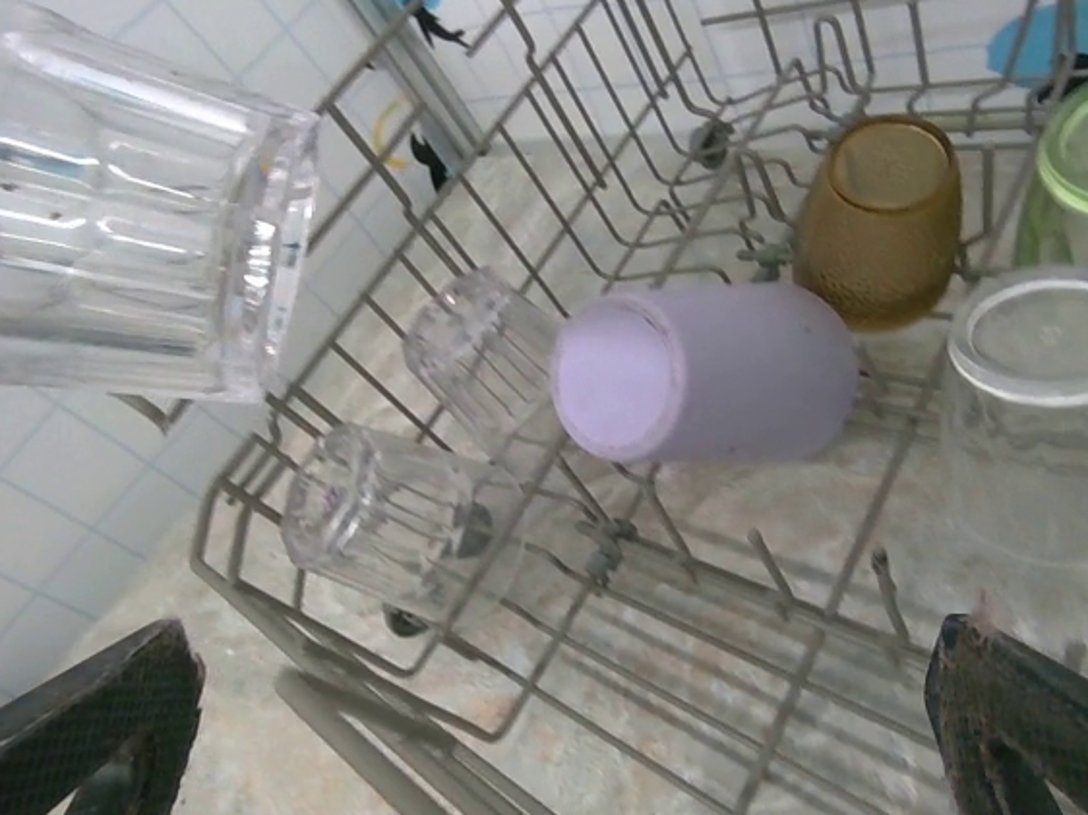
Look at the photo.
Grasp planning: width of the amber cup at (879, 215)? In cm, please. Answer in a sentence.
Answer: The physical width of the amber cup at (879, 215) comes out to 6.4 cm.
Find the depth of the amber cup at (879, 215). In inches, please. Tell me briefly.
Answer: The depth of the amber cup at (879, 215) is 11.6 in.
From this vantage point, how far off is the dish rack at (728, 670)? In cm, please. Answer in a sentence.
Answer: Measured from the camera, the dish rack at (728, 670) is 33.7 cm away.
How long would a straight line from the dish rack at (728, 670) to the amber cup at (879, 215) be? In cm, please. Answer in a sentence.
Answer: The estimated distance from the amber cup at (879, 215) to the dish rack at (728, 670) is 20.5 cm.
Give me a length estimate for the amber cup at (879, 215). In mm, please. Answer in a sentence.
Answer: Tip to tip, the amber cup at (879, 215) measures about 92 mm.
